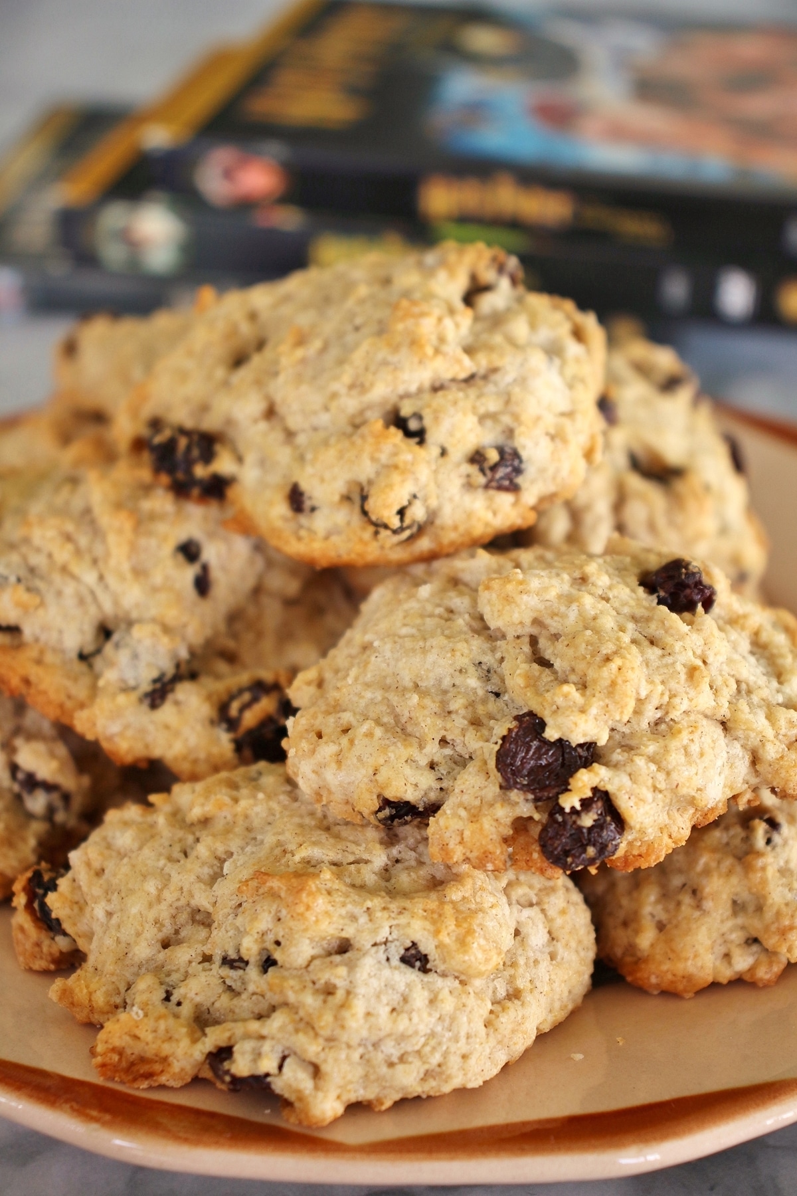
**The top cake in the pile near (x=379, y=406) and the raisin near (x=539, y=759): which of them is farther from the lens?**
top cake in the pile

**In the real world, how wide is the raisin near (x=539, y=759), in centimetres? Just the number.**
1.2

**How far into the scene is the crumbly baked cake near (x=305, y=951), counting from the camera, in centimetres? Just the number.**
22.8

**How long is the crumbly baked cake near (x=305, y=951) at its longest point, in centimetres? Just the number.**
7.0

